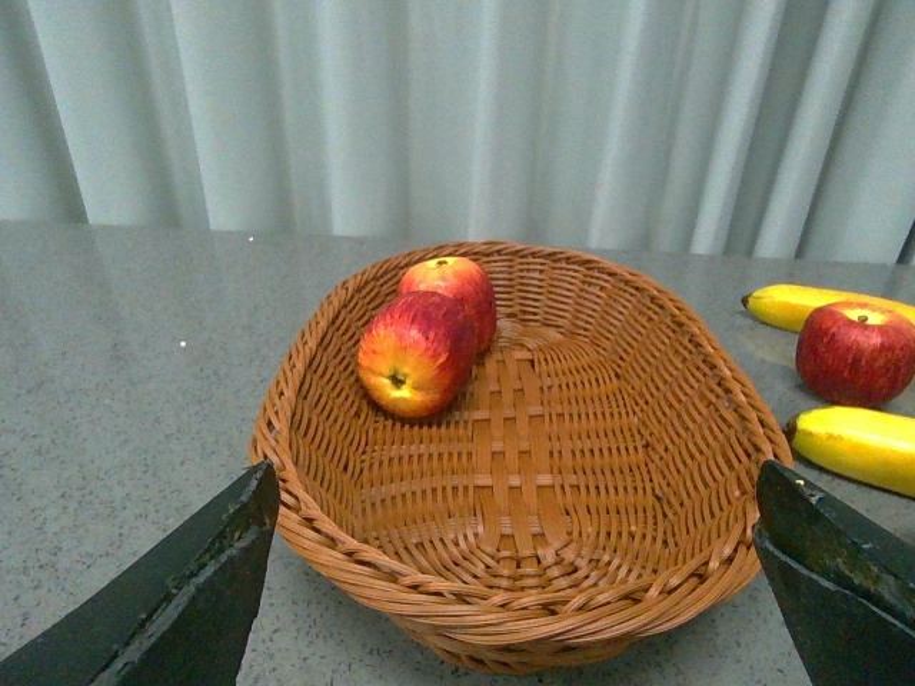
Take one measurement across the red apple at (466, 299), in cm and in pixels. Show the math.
Actual size ≈ 6.4 cm
Opposite edges: (419, 263), (495, 321)
Apparent size = √((495 - 419)² + (321 - 263)²) = 96 px
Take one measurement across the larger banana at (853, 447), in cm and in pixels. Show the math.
Actual size ≈ 3.9 cm
Opposite edges: (845, 475), (866, 409)
Apparent size = √((866 - 845)² + (475 - 409)²) = 69 px
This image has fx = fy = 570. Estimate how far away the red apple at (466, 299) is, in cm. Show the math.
Depth = focal length · actual size / apparent size = 570 · 6.4 / 96 = 38.0 cm
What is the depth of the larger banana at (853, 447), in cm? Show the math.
Depth = focal length · actual size / apparent size = 570 · 3.9 / 69 = 32.2 cm
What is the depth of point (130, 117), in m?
0.645
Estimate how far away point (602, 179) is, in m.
0.628
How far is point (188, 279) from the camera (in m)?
0.544
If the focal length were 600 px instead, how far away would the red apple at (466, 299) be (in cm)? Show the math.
Depth = focal length · actual size / apparent size = 600 · 6.4 / 96 = 40.0 cm
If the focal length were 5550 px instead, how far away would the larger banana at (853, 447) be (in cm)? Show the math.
Depth = focal length · actual size / apparent size = 5550 · 3.9 / 69 = 313.7 cm
